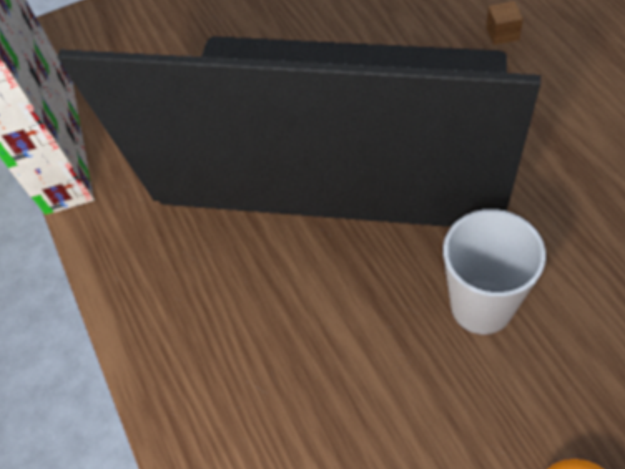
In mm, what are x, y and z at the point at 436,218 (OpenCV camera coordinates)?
(119, -15, 660)

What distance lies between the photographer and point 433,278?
2.119 feet

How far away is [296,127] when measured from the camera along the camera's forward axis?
22.05 inches

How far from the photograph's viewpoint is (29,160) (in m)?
0.669

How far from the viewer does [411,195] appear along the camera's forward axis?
0.628m

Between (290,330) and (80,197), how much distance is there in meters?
0.266

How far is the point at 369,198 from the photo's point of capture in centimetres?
64.6

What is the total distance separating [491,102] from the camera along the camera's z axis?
19.40 inches

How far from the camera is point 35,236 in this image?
177.5 cm

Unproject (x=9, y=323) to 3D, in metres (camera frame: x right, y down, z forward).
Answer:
(-0.695, 0.205, 1.651)

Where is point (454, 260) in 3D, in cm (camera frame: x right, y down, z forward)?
(12.2, 2.2, 58.8)

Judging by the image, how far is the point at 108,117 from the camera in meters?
0.591

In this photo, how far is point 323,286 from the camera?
25.76 inches
